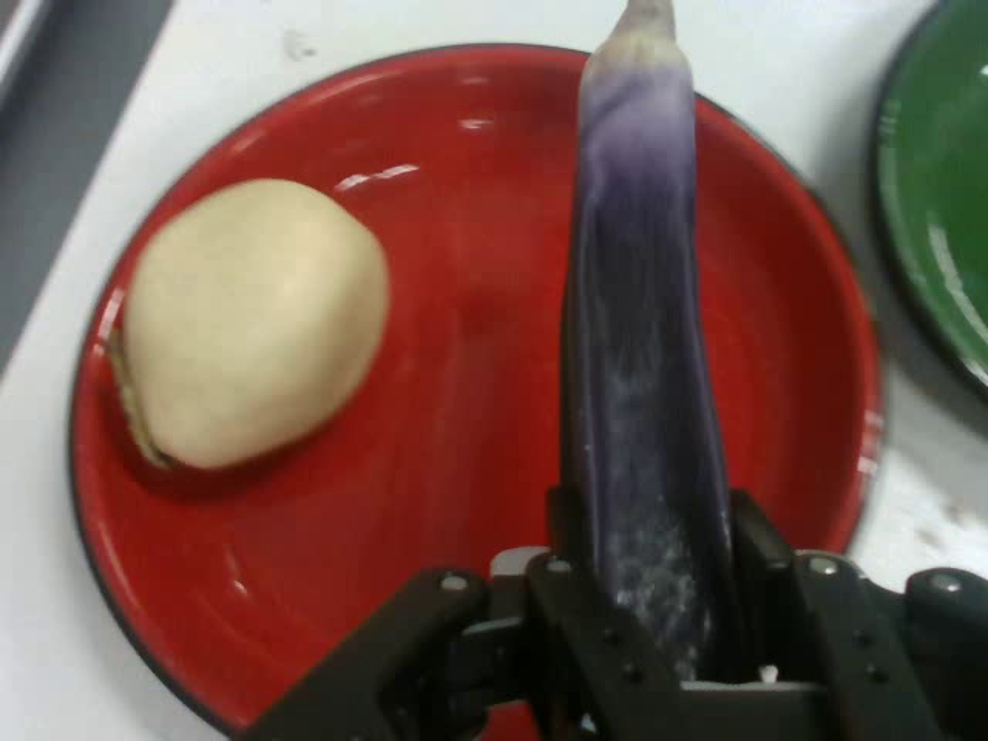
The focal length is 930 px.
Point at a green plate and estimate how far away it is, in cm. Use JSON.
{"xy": [931, 127], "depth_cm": 32.3}
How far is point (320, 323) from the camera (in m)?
0.266
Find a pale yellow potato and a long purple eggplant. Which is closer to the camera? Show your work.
Pale yellow potato: at (255, 309), depth ≈ 25.9 cm
Long purple eggplant: at (642, 459), depth ≈ 16.6 cm
Depths: 16.6 < 25.9
Answer: long purple eggplant
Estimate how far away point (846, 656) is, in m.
0.106
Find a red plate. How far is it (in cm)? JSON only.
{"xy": [235, 575], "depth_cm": 29.2}
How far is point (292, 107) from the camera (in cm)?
32.0
